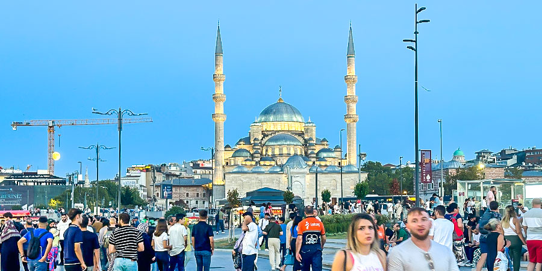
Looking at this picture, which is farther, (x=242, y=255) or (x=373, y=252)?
(x=242, y=255)

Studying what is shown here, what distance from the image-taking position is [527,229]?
39.8 feet

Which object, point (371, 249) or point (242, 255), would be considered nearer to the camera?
point (371, 249)

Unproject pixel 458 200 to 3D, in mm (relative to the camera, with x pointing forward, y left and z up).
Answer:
(29797, -6618, -2284)

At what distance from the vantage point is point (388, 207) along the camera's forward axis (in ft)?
133

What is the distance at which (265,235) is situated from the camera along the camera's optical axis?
17.7 meters

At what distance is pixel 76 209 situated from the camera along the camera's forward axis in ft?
36.3

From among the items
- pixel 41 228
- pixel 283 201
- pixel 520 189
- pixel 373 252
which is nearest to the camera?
pixel 373 252

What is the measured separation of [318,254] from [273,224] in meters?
5.51

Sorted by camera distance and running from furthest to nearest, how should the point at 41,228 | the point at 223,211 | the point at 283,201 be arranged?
the point at 283,201 > the point at 223,211 > the point at 41,228

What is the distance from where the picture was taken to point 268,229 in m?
17.7

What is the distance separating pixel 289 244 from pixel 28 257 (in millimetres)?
4424

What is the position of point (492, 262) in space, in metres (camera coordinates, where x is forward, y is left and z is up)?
(12.75, -3.34, -1.92)

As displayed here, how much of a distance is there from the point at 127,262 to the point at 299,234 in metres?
2.71

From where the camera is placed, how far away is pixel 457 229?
49.5 feet

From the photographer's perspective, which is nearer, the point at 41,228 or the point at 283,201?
the point at 41,228

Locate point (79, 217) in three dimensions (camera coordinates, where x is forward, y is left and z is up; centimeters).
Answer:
(1114, 252, -108)

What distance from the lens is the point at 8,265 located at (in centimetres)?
1330

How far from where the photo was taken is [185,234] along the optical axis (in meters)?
13.8

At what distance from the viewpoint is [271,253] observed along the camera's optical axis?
17.7 metres

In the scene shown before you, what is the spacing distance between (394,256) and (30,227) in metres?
8.90

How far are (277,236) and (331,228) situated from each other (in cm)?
1547

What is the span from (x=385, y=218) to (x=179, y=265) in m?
20.8
